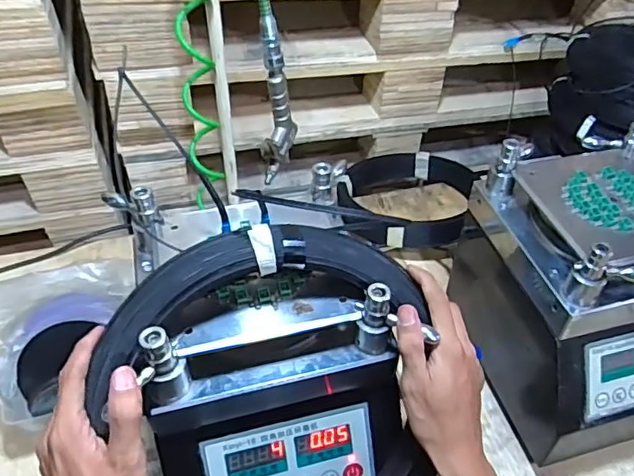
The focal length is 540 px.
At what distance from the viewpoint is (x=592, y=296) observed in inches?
19.80

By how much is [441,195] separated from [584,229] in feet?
1.62

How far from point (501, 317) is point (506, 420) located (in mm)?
136

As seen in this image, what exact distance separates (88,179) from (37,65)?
0.21 metres

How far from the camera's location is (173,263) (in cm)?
43.1

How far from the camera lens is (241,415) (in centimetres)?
54.3

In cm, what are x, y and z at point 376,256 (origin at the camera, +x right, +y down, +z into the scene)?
(5.3, 1.6, 47.2)

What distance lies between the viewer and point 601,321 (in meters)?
0.84

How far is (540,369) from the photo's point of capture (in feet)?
2.17

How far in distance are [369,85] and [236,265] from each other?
0.72 metres

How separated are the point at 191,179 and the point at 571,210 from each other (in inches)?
26.97

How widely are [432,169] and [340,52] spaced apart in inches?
11.38

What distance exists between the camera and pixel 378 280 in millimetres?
447

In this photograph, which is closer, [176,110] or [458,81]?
[176,110]

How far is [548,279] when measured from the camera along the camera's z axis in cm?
54.1

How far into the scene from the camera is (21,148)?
926 mm

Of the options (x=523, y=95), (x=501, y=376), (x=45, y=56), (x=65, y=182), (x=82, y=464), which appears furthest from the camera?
(x=523, y=95)

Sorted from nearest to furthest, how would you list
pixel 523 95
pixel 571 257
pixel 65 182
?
pixel 571 257, pixel 65 182, pixel 523 95

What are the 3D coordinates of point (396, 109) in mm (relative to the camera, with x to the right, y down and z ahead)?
(149, -234, 1011)

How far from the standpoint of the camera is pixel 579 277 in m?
0.50

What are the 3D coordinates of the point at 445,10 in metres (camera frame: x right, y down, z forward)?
(0.221, -0.382, 0.933)

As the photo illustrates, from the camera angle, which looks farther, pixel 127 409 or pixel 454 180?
pixel 454 180
